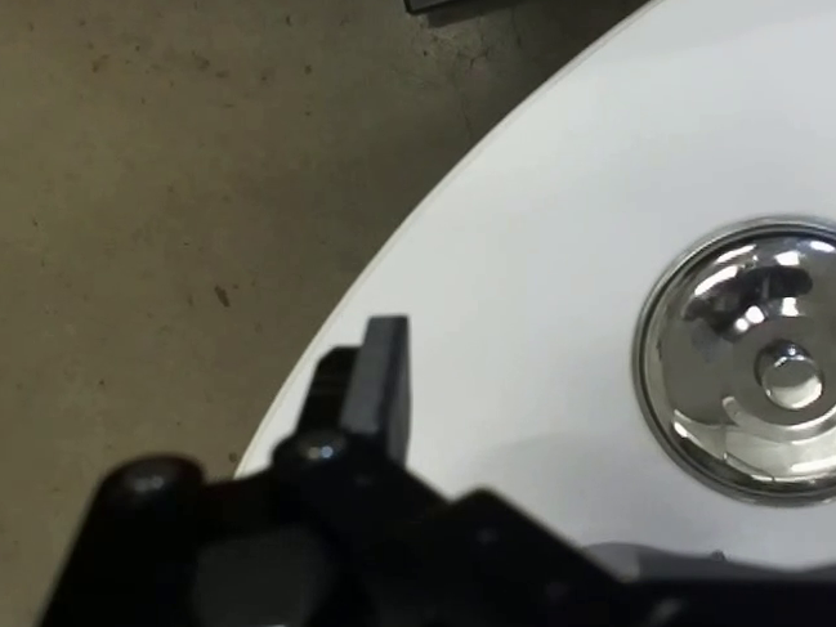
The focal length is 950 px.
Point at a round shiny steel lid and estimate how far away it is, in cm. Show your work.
Position in the image: (786, 318)
Edge pixels: (761, 502), (798, 218)
Apparent size = √((798 − 761)² + (502 − 218)²) = 286 px
True size ≈ 9.5 cm
Depth = focal length × true size / apparent size = 950 × 9.5 / 286 = 31.6 cm
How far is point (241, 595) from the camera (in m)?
0.113
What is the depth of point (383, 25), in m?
1.087
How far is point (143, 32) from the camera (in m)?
1.128
